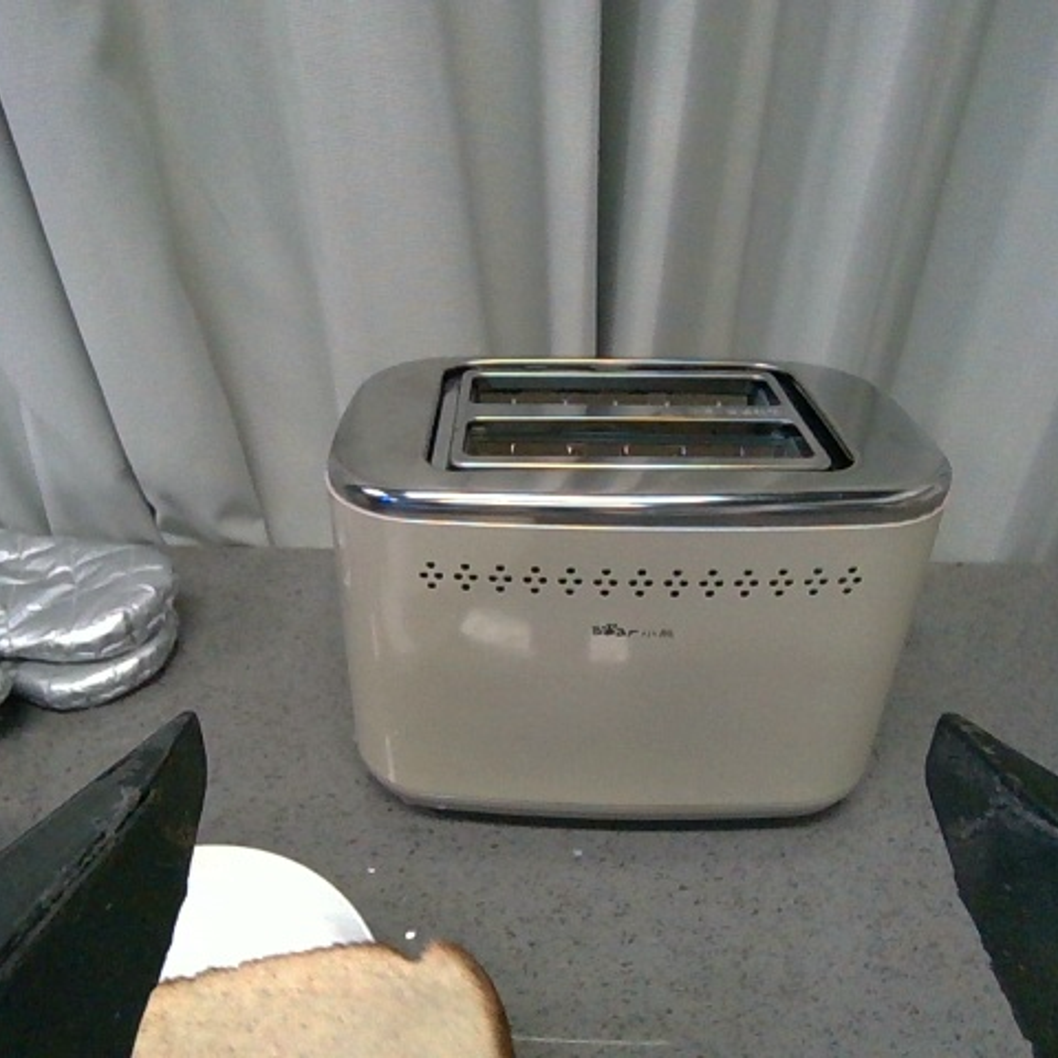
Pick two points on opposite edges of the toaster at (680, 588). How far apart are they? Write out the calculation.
Actual size ≈ 23.1 cm
Endpoints: (342, 588), (918, 588)
Size in the image = 918 - 342 = 576 px
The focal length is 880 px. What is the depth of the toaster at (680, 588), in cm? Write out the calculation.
Depth = focal length · actual size / size in the image = 880 · 23.1 / 576 = 35.3 cm
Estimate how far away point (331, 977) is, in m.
0.321
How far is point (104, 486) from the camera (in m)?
0.604
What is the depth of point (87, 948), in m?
0.075
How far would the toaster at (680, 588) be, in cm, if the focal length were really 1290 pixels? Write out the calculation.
Depth = focal length · actual size / size in the image = 1290 · 23.1 / 576 = 51.7 cm
